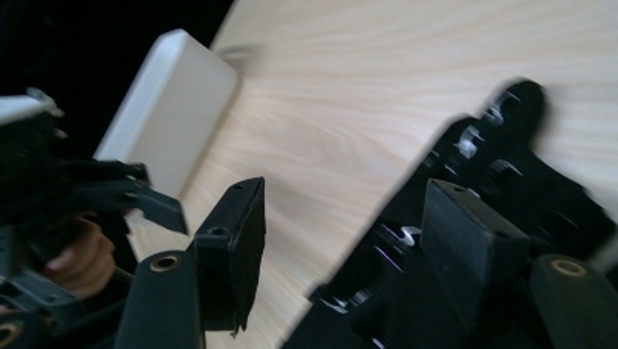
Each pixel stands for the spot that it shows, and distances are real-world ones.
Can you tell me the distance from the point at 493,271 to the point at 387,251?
13.1cm

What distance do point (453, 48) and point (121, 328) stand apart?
25.0 centimetres

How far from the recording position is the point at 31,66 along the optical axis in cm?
94.1

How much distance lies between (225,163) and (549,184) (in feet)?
1.15

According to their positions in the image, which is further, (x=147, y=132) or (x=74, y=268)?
(x=147, y=132)

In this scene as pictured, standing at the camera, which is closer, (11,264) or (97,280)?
(11,264)

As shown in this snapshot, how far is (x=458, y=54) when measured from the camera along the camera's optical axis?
227mm

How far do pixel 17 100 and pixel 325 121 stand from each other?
0.22 m

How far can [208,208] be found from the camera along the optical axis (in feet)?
1.35

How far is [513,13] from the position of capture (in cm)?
20.8

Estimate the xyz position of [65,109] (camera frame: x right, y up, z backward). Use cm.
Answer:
(-74.3, 19.8, -101.0)

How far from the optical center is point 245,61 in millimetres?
515

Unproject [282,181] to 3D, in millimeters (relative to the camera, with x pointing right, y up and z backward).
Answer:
(-26, -7, -320)

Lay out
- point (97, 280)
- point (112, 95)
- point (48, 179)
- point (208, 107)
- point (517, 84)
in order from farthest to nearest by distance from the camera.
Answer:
point (112, 95) → point (208, 107) → point (97, 280) → point (48, 179) → point (517, 84)

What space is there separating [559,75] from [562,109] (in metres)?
0.02

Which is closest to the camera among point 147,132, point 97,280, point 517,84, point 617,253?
point 617,253

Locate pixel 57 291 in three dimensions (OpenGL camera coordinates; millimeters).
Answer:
(-125, -58, -164)

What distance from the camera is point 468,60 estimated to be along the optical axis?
0.716 ft

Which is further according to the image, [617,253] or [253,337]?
[253,337]

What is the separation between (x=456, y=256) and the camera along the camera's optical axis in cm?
8.2

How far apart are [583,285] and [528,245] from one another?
1.1 cm

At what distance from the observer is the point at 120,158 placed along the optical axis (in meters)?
0.58

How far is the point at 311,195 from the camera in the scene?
28.1 cm
